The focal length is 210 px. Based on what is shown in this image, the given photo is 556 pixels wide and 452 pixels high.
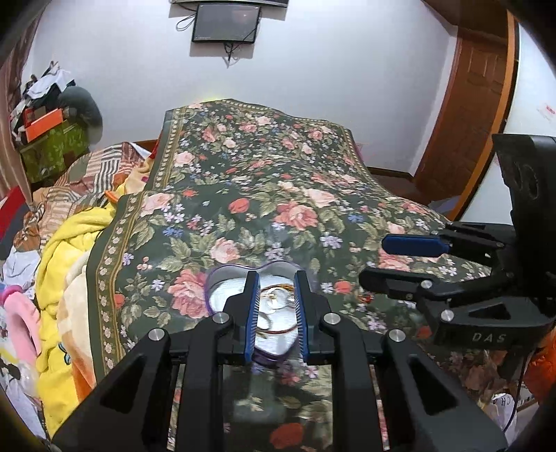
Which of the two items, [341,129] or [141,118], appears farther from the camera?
[141,118]

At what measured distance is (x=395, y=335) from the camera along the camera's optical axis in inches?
2.50

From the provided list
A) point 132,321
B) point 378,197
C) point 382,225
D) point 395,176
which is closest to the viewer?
point 132,321

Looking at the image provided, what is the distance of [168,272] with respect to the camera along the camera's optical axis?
8.26 inches

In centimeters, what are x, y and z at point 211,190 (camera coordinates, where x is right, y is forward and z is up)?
(-10.3, 31.3, 5.1)

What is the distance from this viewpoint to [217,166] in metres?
0.531

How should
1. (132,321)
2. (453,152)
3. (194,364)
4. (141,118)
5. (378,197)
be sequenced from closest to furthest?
(194,364), (132,321), (378,197), (141,118), (453,152)

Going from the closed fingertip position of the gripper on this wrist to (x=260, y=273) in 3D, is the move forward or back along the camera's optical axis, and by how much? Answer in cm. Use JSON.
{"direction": "forward", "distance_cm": 8.4}

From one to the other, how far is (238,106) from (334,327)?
0.835m

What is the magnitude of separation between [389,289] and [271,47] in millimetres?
1540

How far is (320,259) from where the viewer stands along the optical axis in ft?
0.845

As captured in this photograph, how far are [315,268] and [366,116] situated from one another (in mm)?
1786

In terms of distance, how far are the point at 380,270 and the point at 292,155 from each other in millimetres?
584

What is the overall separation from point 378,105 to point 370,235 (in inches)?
69.02

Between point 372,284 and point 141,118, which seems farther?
point 141,118

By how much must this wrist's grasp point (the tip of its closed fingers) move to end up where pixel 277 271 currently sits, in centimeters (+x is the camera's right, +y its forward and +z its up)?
(-0.2, 8.7, -1.4)

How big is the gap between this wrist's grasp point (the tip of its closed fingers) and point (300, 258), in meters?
0.127

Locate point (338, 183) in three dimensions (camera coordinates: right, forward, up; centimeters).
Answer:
(17.8, 61.3, 12.3)

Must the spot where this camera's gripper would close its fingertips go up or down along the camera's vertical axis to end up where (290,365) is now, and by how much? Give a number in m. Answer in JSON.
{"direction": "down", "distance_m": 0.094}

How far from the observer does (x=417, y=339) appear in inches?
7.31

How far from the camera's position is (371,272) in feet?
0.415

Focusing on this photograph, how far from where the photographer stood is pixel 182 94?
1.136 metres

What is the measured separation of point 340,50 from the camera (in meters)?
1.131

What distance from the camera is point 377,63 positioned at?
1.216m

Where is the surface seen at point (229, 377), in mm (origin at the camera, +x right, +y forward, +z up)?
(-42, 143, -129)

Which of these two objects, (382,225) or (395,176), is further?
(395,176)

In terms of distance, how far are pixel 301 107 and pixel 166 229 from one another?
1499 millimetres
